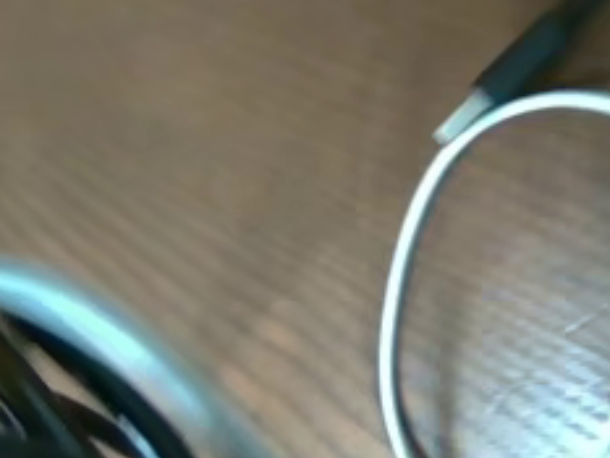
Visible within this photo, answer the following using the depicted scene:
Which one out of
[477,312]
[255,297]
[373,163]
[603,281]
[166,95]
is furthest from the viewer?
[166,95]

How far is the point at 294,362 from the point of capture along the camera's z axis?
0.728ft

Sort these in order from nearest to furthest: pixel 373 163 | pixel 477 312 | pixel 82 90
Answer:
pixel 477 312 < pixel 373 163 < pixel 82 90

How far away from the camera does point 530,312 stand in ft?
0.571

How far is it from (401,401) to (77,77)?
0.550ft

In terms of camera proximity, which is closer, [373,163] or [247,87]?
[373,163]

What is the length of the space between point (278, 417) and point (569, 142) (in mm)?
107

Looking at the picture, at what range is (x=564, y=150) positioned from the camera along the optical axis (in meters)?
0.169

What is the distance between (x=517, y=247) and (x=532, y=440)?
41 millimetres

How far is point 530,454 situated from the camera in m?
0.173

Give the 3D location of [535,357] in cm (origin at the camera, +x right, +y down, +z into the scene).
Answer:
(4.8, 2.7, 17.3)

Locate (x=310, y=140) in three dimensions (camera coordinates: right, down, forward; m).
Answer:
(0.002, -0.023, 0.220)

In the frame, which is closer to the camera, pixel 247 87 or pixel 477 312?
pixel 477 312

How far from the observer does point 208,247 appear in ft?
0.810

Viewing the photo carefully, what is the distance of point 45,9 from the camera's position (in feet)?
1.023

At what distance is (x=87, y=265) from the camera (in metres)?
0.291

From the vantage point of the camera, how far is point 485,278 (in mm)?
182

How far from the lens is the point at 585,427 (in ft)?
0.538

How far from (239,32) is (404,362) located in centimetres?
10.4

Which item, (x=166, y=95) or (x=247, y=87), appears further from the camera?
(x=166, y=95)

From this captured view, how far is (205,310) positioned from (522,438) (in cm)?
10.6

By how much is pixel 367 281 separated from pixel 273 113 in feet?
0.180

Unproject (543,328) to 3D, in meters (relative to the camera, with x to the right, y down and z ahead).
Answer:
(0.049, 0.021, 0.171)
